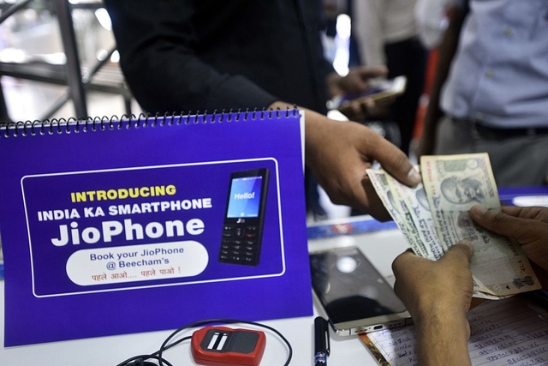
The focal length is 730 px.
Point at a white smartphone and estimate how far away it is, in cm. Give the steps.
Position in the image: (354, 292)
Edges: (311, 253), (394, 327)
Size in pixels = √((394 - 311)² + (327 - 253)²) = 111 px
True size ≈ 11.0 cm
Depth = focal length · true size / size in pixels = 730 · 11.0 / 111 = 72.3 cm
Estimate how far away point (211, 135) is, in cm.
68.3
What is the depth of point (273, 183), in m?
0.695
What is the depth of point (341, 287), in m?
0.740
